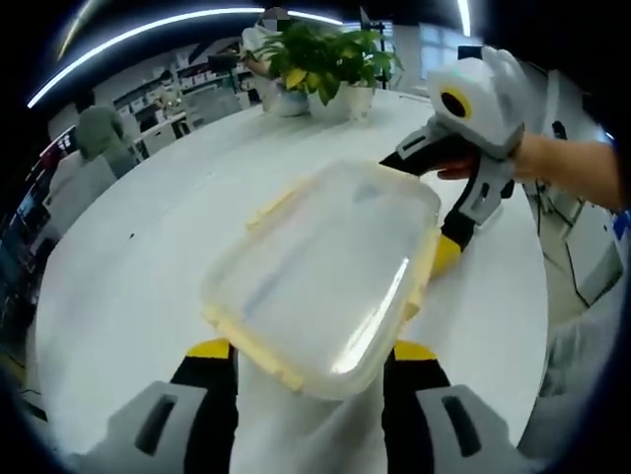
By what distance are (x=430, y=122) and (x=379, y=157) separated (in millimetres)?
197

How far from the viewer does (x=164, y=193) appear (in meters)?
0.349

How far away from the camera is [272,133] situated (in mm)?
491

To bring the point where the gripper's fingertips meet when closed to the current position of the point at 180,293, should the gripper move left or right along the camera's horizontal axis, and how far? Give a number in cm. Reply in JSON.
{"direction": "left", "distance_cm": 13.9}

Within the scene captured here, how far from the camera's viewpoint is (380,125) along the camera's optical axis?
495 millimetres

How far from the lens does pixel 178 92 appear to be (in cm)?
254.2

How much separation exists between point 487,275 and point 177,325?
0.330 metres

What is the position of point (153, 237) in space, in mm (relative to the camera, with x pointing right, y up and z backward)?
(-249, 10, -255)

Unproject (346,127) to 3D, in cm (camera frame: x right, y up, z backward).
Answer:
(8.8, 30.4, -48.1)

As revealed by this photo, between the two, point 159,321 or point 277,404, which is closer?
point 277,404

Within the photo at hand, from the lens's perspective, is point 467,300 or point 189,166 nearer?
point 467,300

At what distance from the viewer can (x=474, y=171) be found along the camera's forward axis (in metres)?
0.122

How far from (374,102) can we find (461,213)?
938 millimetres

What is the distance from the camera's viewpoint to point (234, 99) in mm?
1980

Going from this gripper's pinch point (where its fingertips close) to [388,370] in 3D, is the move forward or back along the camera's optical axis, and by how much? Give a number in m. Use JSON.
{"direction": "back", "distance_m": 0.048}

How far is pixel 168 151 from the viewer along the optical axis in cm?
59.7

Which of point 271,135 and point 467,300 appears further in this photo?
point 271,135

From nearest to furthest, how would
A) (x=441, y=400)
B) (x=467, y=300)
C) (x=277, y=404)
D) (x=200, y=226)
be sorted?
(x=441, y=400) → (x=277, y=404) → (x=467, y=300) → (x=200, y=226)

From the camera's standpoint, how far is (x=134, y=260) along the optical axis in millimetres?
226

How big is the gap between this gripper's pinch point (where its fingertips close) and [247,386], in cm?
7.5

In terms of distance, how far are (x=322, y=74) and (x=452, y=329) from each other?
545 millimetres

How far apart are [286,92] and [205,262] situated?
61.6cm

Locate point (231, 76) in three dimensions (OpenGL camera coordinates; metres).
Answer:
(-1.601, 3.282, -2.854)

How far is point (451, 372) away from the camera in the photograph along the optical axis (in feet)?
0.378

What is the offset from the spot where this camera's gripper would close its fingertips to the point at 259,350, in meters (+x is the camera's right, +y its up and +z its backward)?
(-0.020, 0.005, 0.046)

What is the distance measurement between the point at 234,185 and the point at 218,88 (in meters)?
2.663

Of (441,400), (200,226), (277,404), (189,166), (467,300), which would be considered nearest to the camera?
(441,400)
